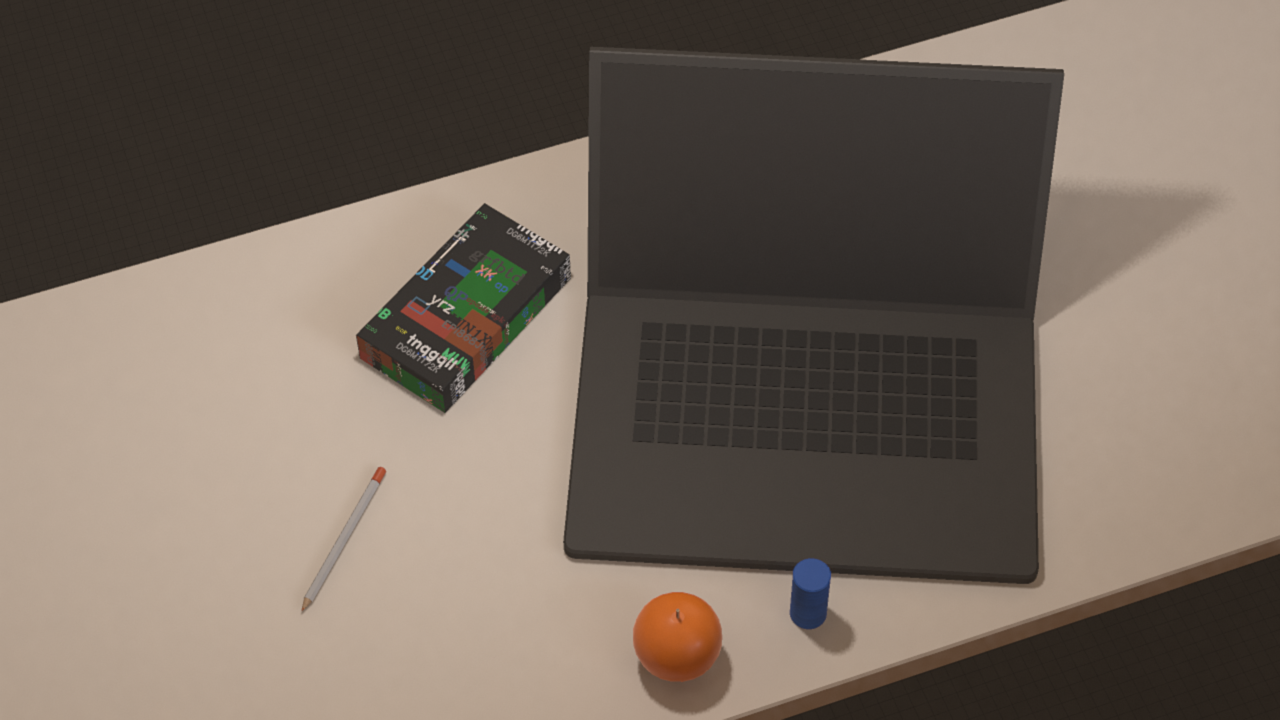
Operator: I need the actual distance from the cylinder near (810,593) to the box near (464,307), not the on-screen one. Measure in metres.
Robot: Roughly 0.37 m.
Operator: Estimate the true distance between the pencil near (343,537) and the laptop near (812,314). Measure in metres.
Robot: Roughly 0.41 m.
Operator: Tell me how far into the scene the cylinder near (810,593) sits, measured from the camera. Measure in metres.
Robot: Roughly 1.85 m.
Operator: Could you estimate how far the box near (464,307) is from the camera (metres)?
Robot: Roughly 2.02 m.
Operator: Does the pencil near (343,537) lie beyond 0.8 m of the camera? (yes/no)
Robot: Yes.
